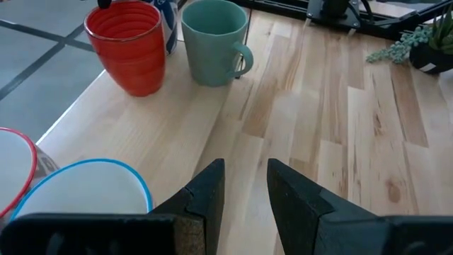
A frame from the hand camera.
Query: If you stood where the camera is, facing the same way, which way, right or left, would you turn your head to look straight at the red mug at column 123, row 27?
(A) right
(B) left
Result: B
Query: If the teal green mug at column 214, row 20 were stacked directly on top of the red-and-white patterned mug at column 27, row 165, which way would the teal green mug at column 214, row 20 have to shift sideways in the image: right or left?
(A) left
(B) right
Result: A
Query: Relative to the red mug at column 123, row 27, is steering to the right a move toward or away from it?
(A) toward
(B) away from
Result: B
Query: If the photo were cut along a vertical line running between the red-and-white patterned mug at column 27, row 165 and the teal green mug at column 214, row 20, which piece would hold the teal green mug at column 214, row 20, the left or right one?
(A) left
(B) right
Result: B
